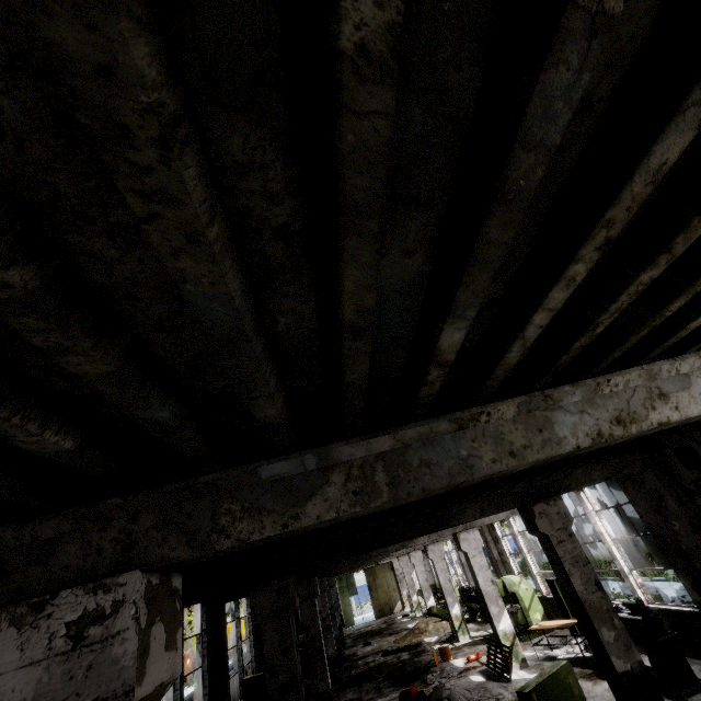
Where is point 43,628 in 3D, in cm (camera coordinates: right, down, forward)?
(-155, 140, 176)

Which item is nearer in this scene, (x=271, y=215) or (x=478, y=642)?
(x=271, y=215)

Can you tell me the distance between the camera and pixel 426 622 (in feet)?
63.9

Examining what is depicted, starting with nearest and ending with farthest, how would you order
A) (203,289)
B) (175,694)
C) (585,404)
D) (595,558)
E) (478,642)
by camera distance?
(203,289)
(585,404)
(175,694)
(478,642)
(595,558)

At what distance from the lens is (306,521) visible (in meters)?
2.15

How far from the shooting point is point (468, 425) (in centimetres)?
236

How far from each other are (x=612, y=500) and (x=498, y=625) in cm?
1717

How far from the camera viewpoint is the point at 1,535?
1944mm

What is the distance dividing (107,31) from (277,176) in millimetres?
501

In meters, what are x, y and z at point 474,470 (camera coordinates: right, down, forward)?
(0.82, 0.79, 2.31)

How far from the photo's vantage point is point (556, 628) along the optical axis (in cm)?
1057

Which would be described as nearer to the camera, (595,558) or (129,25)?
(129,25)

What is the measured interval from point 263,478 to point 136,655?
976 mm

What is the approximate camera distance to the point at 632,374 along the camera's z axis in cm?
251

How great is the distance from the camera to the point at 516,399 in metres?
2.39

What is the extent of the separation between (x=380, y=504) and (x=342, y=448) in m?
0.43

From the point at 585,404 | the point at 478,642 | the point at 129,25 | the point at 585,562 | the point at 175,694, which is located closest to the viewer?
the point at 129,25

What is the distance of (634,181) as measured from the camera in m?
1.24

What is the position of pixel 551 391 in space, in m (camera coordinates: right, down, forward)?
(1.39, 0.28, 2.43)

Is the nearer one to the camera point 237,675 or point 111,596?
point 111,596

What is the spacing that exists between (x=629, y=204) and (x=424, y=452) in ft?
5.47

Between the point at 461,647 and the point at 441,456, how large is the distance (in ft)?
58.1

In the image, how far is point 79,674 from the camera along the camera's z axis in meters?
1.67
